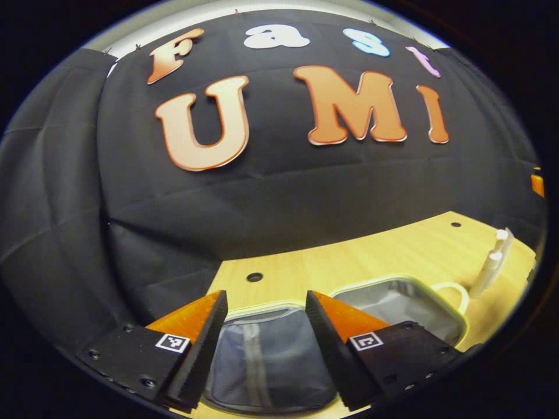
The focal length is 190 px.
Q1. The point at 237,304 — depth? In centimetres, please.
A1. 39.6 cm

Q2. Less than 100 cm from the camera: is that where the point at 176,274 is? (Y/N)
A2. Y

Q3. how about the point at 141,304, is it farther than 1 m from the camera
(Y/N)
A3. N

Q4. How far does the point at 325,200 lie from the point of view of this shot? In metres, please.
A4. 0.583 m

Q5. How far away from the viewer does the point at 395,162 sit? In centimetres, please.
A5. 54.5 cm

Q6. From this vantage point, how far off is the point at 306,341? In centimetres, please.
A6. 22.7 cm

